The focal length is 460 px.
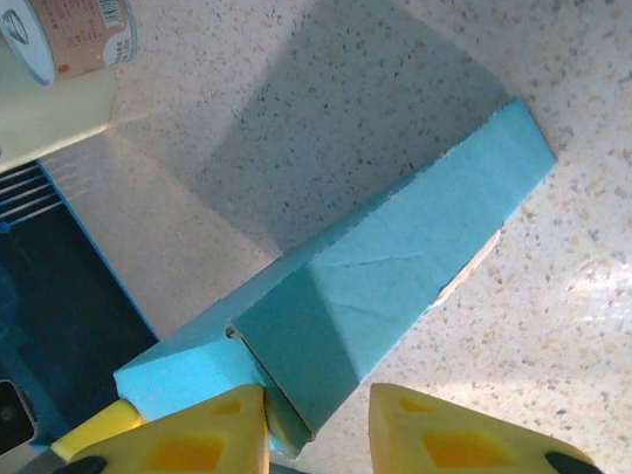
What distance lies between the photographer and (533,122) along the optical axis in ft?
0.515

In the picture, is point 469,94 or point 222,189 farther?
point 222,189

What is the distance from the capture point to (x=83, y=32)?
0.292 m

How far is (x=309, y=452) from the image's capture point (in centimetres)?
49.1

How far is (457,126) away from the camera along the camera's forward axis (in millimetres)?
181

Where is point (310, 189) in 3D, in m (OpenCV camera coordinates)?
(-0.003, -0.028, 0.266)

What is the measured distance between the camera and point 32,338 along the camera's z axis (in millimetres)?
698

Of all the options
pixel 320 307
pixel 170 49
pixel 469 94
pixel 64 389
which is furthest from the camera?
pixel 64 389

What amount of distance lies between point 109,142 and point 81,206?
0.258 metres

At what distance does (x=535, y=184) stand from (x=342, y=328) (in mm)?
93

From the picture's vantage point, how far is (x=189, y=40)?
0.279m

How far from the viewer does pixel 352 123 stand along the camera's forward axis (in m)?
0.218

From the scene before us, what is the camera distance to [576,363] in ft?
0.637

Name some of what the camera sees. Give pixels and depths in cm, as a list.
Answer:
- can (57, 8): 27.9 cm

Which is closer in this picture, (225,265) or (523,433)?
(523,433)

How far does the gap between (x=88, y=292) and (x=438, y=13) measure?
2.450 feet

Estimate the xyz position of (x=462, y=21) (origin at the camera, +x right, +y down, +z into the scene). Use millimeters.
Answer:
(51, -75, 159)

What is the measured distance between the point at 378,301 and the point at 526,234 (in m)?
0.102
